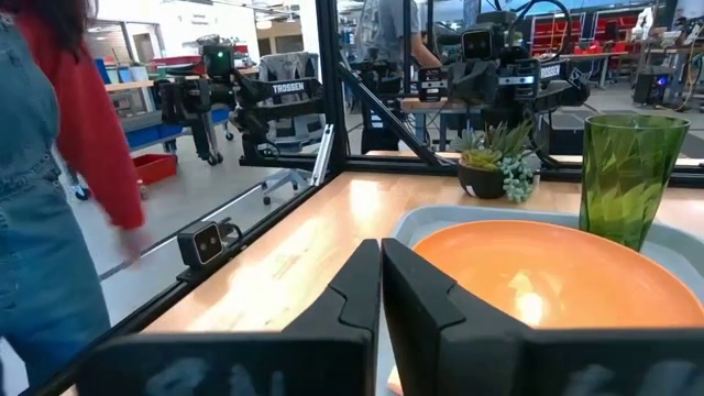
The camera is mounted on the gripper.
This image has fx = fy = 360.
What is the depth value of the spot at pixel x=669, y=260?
around 0.40 m
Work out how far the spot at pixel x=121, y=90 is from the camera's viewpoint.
around 3.01 m
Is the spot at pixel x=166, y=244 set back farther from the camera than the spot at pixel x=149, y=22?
no
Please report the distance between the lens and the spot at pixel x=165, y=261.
around 2.22 m
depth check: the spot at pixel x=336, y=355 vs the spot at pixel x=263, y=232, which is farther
the spot at pixel x=263, y=232
